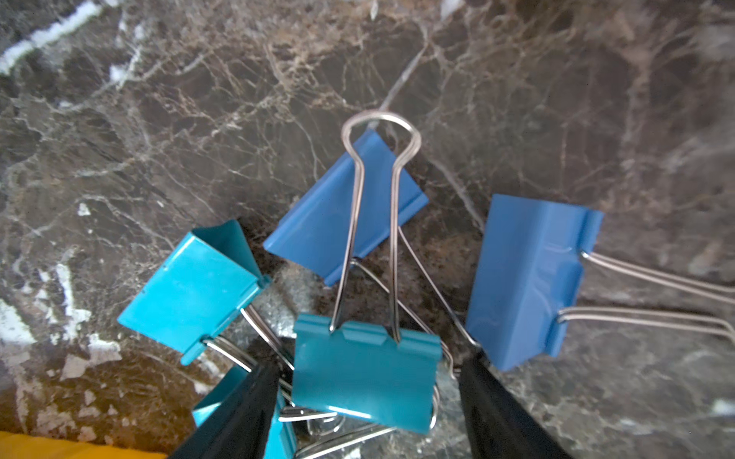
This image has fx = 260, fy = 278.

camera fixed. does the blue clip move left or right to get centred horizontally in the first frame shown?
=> left
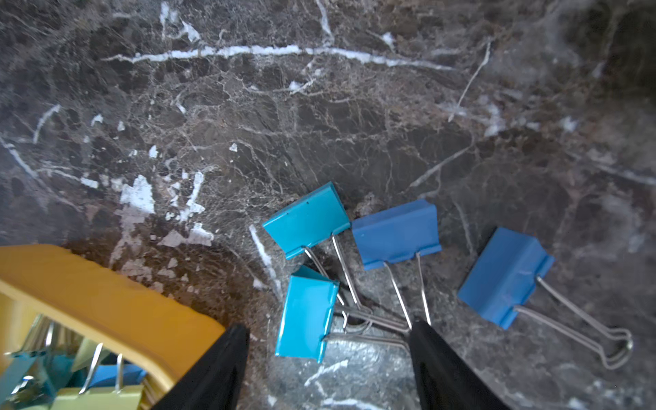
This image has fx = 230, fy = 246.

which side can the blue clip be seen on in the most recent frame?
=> right
